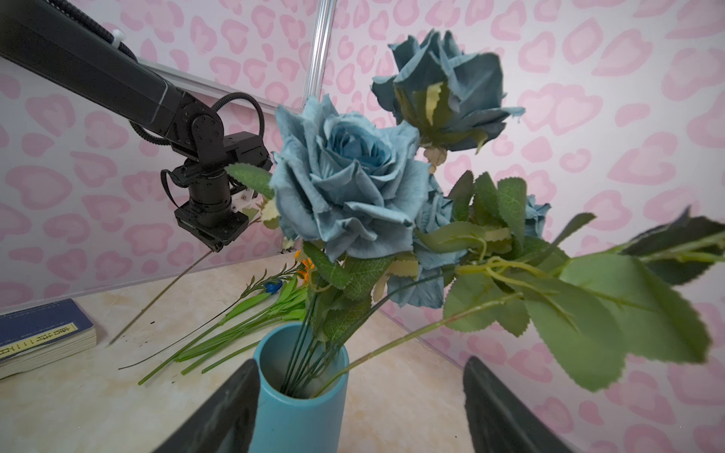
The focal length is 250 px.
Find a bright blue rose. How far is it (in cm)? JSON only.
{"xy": [348, 178], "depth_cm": 11.5}
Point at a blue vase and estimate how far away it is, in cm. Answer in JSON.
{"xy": [295, 425], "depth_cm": 16.1}
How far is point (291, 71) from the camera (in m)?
0.703
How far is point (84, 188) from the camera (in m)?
0.480
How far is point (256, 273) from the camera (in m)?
0.665
